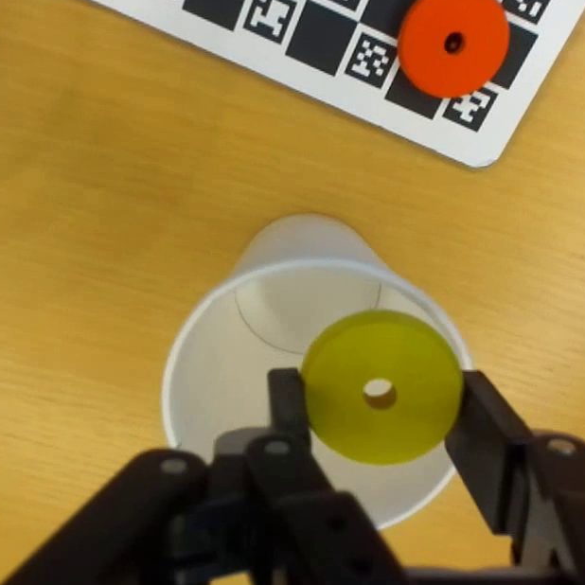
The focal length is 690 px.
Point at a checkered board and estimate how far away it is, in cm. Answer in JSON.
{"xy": [307, 28], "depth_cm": 24.9}
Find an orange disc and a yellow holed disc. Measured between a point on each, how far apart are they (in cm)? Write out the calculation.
Orange disc: pixel (453, 40), depth ≈ 24.3 cm
Yellow holed disc: pixel (382, 376), depth ≈ 15.6 cm
Difference across the image ≈ 11.8 cm
Depth difference = 24.3 − 15.6 = 8.7 cm
Distance = √(difference across the image² + depth difference²) = √(11.8² + 8.7²) = 14.7 cm
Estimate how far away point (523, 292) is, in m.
0.29
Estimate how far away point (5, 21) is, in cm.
26.0
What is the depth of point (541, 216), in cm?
28.0
